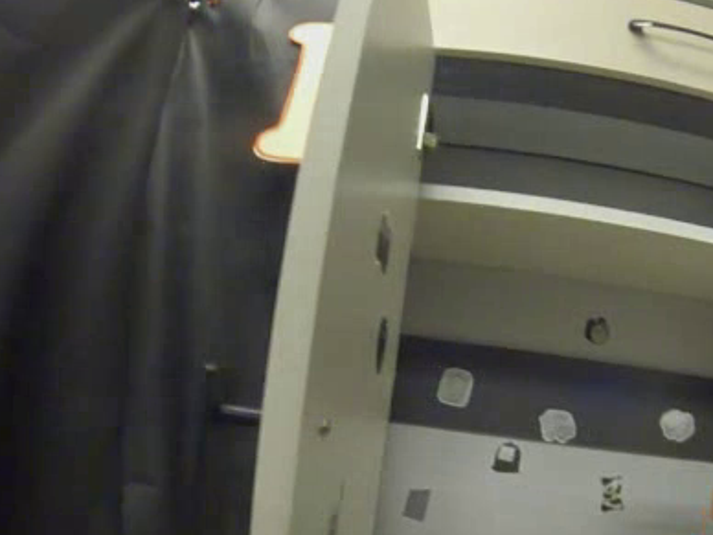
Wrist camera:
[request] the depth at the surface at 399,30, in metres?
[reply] About 0.308 metres
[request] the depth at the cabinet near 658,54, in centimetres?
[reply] About 45.6 centimetres
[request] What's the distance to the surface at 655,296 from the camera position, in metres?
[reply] About 0.644 metres
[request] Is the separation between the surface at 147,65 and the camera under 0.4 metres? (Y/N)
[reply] N
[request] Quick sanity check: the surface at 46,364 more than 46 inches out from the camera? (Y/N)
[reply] N
